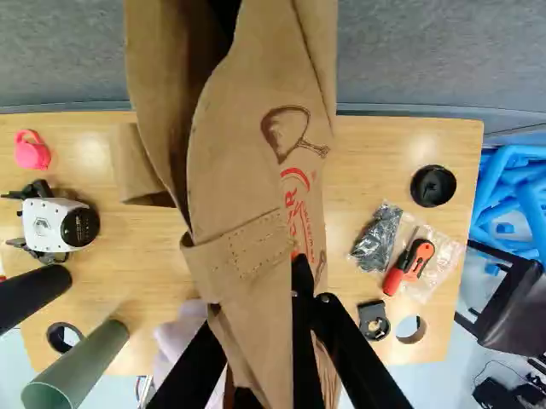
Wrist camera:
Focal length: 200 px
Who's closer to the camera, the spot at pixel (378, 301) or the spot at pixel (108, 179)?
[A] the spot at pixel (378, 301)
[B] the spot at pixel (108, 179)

B

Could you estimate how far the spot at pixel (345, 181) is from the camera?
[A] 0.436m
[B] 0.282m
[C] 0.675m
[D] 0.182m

A

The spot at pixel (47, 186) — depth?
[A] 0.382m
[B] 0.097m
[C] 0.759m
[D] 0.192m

A

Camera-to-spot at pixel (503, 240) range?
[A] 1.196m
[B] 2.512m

A

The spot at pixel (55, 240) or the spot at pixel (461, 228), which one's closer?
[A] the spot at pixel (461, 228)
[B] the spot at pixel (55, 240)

B

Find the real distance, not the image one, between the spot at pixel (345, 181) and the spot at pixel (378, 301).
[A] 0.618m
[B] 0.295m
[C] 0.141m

B

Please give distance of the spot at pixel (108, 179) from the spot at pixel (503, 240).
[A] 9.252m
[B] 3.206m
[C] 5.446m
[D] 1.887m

D

